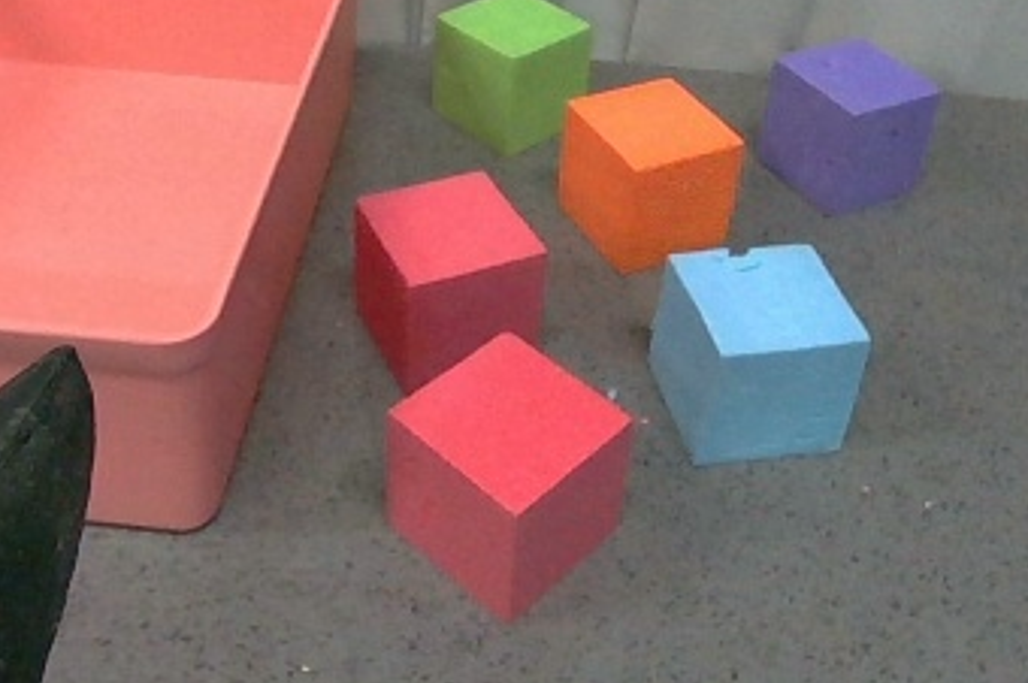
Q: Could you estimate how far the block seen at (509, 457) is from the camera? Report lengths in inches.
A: ~15.3 inches
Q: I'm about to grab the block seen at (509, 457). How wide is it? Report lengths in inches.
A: ~3.3 inches
